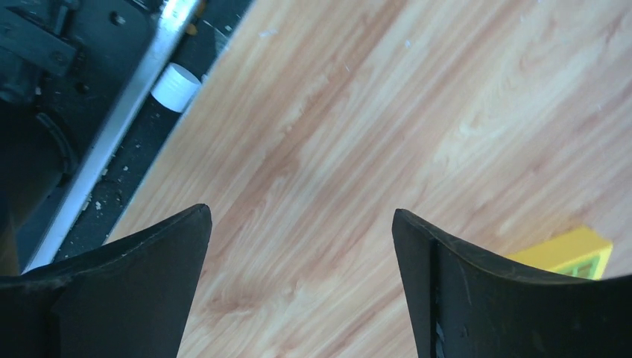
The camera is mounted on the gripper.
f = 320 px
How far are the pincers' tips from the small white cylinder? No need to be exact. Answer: 11 cm, roughly.
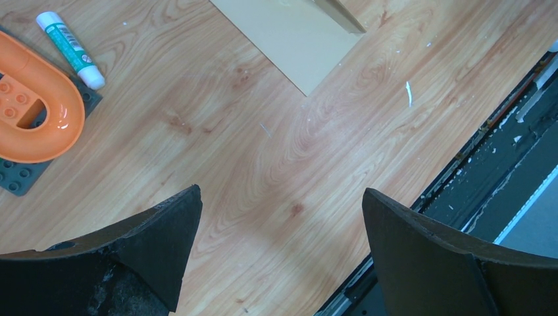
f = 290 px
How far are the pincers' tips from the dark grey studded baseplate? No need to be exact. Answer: 29 cm, roughly.
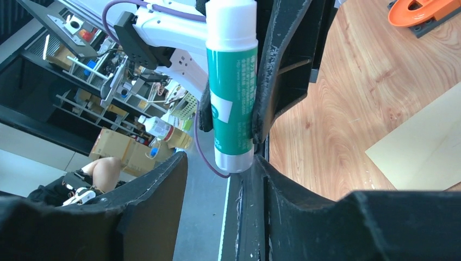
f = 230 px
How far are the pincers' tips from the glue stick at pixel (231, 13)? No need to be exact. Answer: 9 cm, roughly.
